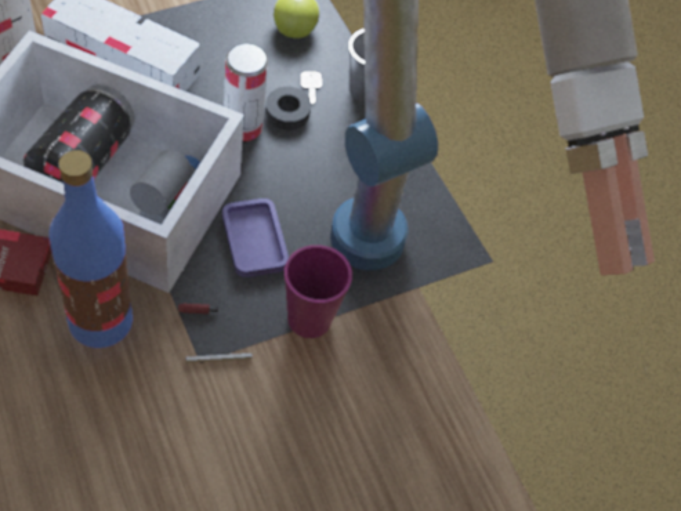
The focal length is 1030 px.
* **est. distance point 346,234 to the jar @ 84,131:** 0.3 metres
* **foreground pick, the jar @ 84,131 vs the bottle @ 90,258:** The bottle
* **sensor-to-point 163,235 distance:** 1.1 metres
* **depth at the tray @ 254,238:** 1.3 metres
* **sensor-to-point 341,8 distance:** 2.6 metres
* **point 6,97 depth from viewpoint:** 1.3 metres
